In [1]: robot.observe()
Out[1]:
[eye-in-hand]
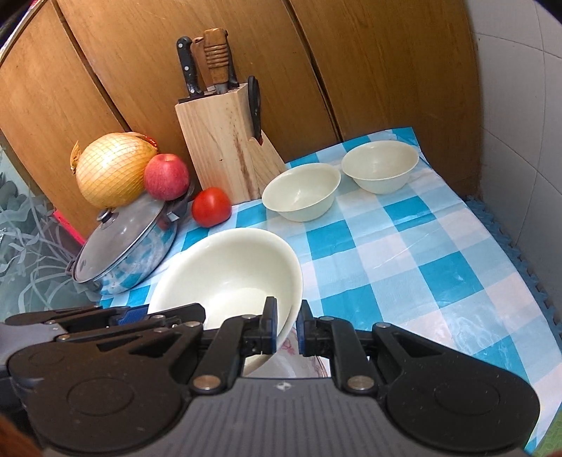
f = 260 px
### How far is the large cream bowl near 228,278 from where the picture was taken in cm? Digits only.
19.5

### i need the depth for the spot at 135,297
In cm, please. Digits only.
40.3

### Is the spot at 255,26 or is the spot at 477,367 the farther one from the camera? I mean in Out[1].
spot at 255,26

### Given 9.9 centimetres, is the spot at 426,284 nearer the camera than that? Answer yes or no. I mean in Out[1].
no

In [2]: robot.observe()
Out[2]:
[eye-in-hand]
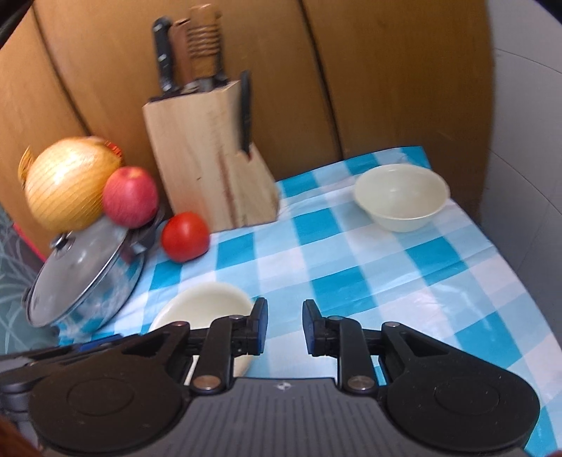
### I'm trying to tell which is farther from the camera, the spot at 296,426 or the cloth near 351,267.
cloth near 351,267

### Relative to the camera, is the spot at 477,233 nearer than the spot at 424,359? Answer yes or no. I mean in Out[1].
no

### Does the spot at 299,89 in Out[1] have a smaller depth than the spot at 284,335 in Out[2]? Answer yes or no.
no

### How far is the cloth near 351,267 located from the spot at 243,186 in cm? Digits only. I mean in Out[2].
17.1

